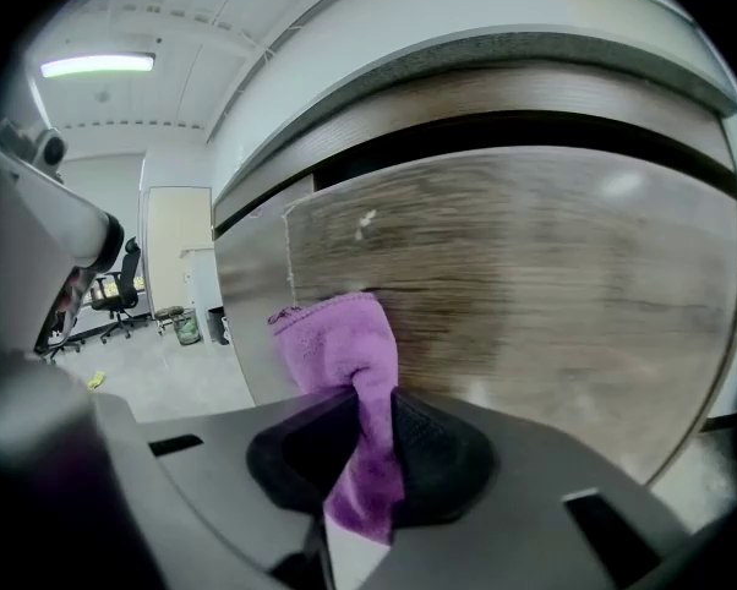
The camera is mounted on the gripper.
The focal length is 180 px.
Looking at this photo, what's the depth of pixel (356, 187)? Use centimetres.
10.1
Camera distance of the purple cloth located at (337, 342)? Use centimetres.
10.4
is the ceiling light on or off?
on
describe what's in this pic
A gripper holds a purple cloth against a wood-grain panel, with a robot arm at left and an office area with a chair and bins in the background.
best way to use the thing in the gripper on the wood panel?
keep it pinched, wipe with light pressure
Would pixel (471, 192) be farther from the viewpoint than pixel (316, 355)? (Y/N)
N.
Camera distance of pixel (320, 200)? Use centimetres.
11.4
